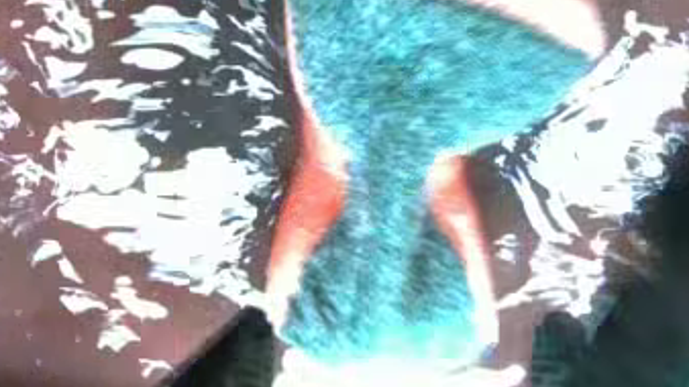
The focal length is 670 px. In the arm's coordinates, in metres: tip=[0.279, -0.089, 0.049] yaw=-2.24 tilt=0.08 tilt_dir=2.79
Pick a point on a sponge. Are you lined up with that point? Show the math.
Sponge: pixel (402, 127)
Going straight down, the gripper lands at: (394, 235)
Gap right in the picture ≈ 0.001 m
Gap up in the picture ≈ 0.024 m
Picture right, in the arm's axes = (cos(yaw), sin(yaw)) = (cos(-2.24), sin(-2.24)) = (-0.620, -0.784)
Picture up, in the arm's axes = (-sin(yaw), cos(yaw)) = (0.784, -0.620)
Move = gap right · picture right + gap up · picture up = 0.001 · (-0.620, -0.784) + 0.024 · (0.784, -0.620) = (0.018, -0.016) m
Goal = tip + move = (0.279, -0.089) + (0.018, -0.016) = (0.297, -0.105) m
Length of the move = √(0.018² + (-0.016)²) = 0.024 m
Lined up (within 0.02 m)? 0.024 ≥ 0.02, so no
